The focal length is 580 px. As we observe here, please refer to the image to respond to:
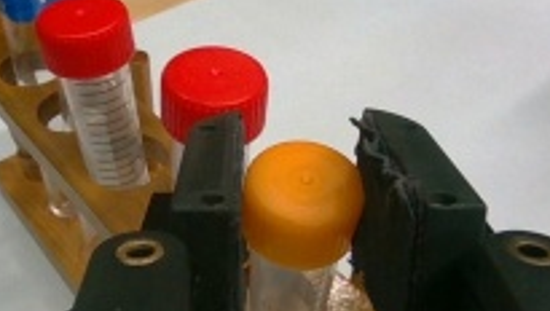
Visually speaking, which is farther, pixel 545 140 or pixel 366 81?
pixel 366 81

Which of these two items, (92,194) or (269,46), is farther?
(269,46)

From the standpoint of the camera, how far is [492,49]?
1.209 feet

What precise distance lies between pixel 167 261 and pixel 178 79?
0.042 metres

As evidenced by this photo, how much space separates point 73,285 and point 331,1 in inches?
10.72

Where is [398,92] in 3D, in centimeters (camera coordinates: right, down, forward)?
(6.9, -3.6, 33.2)

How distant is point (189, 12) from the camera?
389mm

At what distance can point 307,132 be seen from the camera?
0.303 metres

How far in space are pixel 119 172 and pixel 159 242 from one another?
0.082 m

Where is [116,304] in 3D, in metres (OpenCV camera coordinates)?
(-0.017, 0.016, 0.061)

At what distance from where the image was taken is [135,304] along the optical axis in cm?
6.1

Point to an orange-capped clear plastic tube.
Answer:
(299,223)

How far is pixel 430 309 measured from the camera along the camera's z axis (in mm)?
79

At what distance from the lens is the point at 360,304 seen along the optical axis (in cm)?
11.6

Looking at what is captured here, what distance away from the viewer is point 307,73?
13.47 inches

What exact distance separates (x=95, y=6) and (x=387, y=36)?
0.897 feet

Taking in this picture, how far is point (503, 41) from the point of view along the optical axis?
37.6 cm

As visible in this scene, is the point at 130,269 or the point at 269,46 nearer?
the point at 130,269

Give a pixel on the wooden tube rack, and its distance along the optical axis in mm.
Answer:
(81, 210), 154 mm
